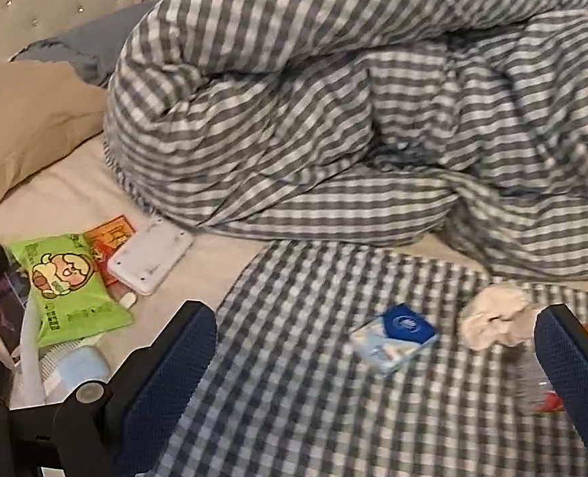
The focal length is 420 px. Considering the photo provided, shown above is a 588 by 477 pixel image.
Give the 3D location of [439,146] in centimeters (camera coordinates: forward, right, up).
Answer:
(43.8, 16.2, 10.2)

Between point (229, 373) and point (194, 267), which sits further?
point (194, 267)

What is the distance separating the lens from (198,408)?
1.098ft

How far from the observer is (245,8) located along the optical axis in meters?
0.314

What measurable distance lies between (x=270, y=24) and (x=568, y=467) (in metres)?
0.474

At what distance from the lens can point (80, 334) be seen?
368 millimetres

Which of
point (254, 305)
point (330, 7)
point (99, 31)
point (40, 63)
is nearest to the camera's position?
point (330, 7)

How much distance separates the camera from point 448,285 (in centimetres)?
44.7

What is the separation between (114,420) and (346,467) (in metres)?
0.279

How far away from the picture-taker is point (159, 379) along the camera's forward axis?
0.299 feet

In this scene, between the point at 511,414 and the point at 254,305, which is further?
the point at 254,305

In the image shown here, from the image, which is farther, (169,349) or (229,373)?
(229,373)

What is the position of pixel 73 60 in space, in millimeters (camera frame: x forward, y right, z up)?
(834, -552, 398)

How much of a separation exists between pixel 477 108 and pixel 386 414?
1.080 ft

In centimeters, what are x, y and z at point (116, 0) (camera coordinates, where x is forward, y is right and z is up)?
(116.9, -65.6, 77.7)

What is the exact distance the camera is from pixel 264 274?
45.5 centimetres

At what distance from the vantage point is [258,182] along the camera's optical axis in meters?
0.465

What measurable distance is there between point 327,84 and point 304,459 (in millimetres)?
362

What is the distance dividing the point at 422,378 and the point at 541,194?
262 mm

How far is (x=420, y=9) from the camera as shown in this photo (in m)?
0.333

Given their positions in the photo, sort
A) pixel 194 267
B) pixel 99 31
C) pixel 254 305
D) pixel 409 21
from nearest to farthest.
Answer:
pixel 409 21 → pixel 254 305 → pixel 194 267 → pixel 99 31

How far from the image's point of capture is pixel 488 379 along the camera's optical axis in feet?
1.175

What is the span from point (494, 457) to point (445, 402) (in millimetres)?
72
